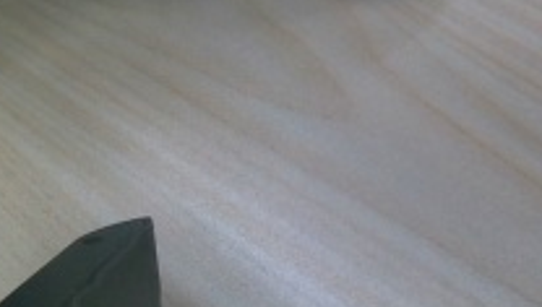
[INFO] point 160,29 camera range: 14.8 cm
[INFO] sensor-to-point 162,14 distance: 15.1 cm
[INFO] point 488,3 distance from lens: 14.1 cm
[INFO] measured depth of point 475,141: 11.9 cm
